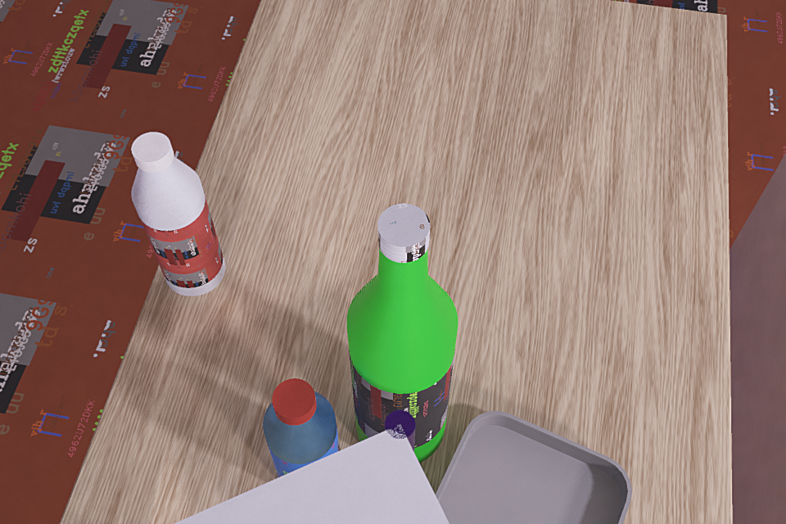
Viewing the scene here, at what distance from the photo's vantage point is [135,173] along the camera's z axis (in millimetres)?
1707

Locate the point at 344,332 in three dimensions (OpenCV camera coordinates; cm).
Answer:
(-4.4, 6.4, 81.6)

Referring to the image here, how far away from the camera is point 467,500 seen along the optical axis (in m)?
0.731

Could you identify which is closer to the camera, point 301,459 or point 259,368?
point 301,459

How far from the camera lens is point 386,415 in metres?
0.660

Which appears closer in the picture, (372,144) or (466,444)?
(466,444)

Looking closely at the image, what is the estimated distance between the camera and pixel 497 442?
0.758 metres

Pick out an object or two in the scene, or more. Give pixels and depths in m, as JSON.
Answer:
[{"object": "bottle", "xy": [402, 335], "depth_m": 0.574}]

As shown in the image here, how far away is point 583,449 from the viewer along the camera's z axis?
28.74 inches

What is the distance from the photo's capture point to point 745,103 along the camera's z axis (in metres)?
1.798

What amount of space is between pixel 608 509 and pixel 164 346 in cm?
40.7

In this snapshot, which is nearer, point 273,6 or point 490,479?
point 490,479

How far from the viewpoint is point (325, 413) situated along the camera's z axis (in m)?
0.652

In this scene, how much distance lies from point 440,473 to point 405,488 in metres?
0.532

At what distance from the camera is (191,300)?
0.835 m

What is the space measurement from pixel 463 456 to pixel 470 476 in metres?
0.018

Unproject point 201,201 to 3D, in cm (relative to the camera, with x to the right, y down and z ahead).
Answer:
(-15.9, -5.1, 75.0)

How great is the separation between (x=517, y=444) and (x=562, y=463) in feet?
0.130
